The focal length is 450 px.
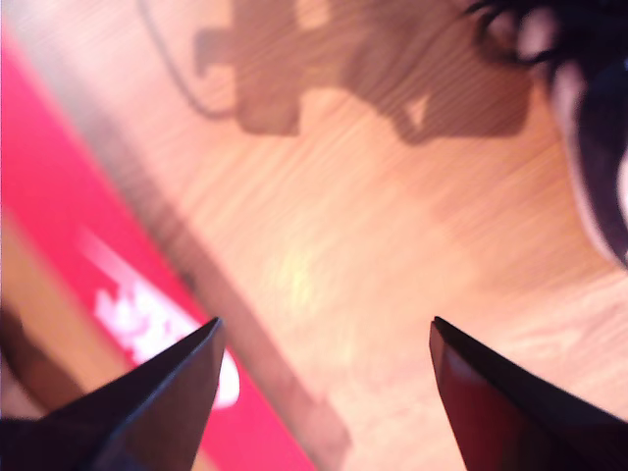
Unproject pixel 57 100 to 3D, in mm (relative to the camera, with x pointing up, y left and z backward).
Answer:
(74, 143, -246)

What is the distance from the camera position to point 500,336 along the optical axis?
26.8cm

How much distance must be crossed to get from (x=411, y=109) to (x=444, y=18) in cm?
4.6

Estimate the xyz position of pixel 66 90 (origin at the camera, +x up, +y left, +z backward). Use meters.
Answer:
(0.079, 0.138, -0.244)

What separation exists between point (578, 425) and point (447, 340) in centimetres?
4.3

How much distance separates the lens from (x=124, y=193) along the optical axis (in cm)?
25.6

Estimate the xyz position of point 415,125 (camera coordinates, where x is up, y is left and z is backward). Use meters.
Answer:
(0.059, -0.051, -0.239)

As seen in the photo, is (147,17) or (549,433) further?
(147,17)

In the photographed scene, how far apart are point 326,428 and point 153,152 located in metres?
0.201

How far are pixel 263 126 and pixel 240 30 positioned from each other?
0.049 m

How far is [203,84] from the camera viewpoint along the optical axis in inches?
9.43

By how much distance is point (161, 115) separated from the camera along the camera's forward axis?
0.802 feet

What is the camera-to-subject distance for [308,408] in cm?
28.7

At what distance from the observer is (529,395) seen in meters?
0.087

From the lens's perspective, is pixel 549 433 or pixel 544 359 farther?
pixel 544 359

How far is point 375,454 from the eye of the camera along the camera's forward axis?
293 mm

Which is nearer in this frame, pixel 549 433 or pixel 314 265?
pixel 549 433

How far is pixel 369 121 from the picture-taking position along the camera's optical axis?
240mm

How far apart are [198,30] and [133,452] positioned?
0.213m

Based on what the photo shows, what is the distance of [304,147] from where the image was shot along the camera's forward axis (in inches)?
9.65

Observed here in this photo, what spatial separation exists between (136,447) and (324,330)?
195 mm
